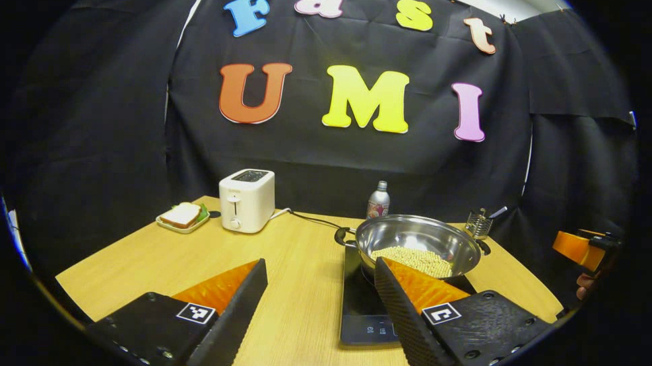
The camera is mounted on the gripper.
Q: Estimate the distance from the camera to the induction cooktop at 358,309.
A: 11.1 inches.
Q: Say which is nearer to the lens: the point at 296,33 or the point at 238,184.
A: The point at 238,184.
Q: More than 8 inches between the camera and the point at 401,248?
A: Yes.
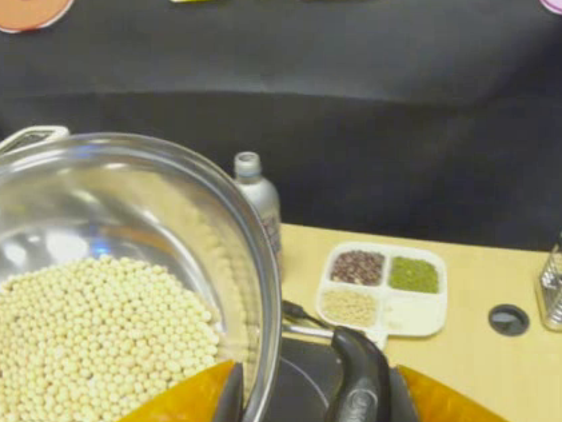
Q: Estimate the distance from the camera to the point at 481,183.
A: 26.1 inches.
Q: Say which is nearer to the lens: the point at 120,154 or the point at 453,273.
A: The point at 120,154.
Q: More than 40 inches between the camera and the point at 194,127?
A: No.
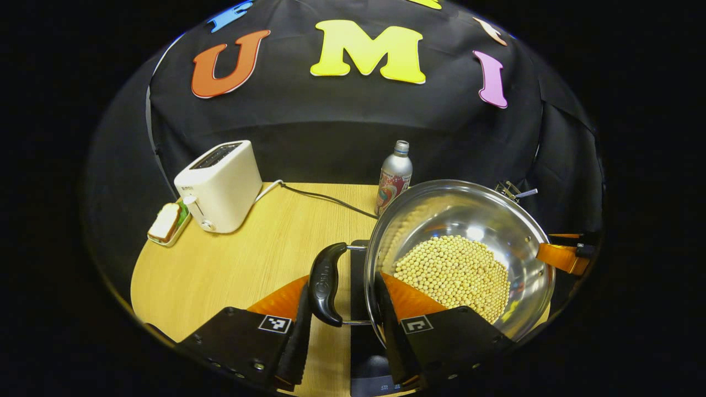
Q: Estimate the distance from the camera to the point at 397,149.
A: 11.4 inches.
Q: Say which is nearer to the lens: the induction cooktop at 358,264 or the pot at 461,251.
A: The pot.
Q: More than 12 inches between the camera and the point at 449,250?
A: No.
